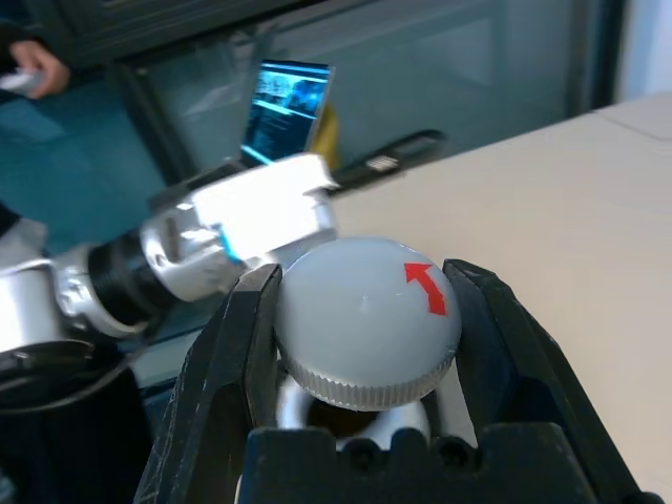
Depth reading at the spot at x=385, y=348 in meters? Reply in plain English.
That's 0.10 m.

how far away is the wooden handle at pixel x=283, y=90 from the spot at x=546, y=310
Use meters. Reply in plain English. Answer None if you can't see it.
None

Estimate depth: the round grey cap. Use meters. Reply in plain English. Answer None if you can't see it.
It's 0.11 m away.

